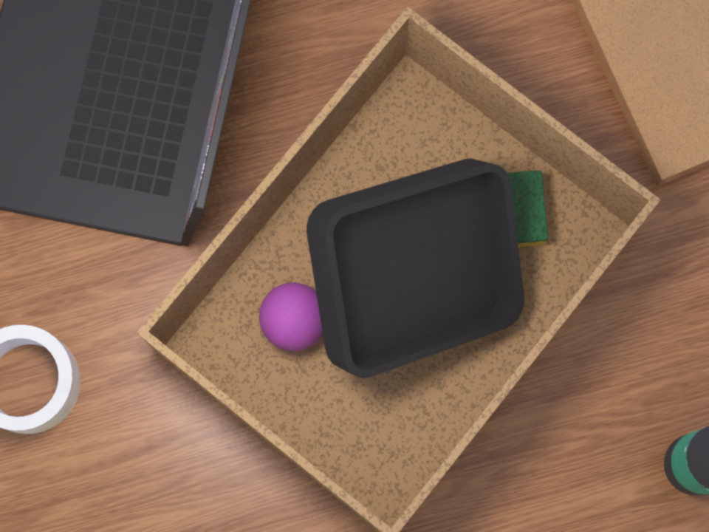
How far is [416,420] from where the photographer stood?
1.605m

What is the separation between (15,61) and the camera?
166.1cm

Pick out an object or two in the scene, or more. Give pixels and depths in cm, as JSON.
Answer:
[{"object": "ball", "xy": [291, 317], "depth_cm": 155.7}]

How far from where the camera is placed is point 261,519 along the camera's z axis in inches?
62.68

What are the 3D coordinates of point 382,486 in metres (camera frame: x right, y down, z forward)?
(0.027, 0.214, 1.594)

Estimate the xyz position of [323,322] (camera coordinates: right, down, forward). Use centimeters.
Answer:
(-2.8, 5.2, 151.6)

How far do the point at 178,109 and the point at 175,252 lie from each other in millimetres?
144

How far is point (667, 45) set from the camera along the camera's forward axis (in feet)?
5.382

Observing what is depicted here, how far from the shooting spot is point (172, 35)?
1.664 metres

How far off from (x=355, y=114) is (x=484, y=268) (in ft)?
0.682

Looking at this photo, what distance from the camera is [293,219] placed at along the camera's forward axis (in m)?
1.640

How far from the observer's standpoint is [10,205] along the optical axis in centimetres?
163.5

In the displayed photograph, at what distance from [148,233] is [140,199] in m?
0.035

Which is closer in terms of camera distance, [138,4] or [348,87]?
[348,87]

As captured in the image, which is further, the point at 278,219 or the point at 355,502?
the point at 278,219

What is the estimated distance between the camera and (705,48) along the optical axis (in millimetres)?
1640

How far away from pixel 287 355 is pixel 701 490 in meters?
0.418
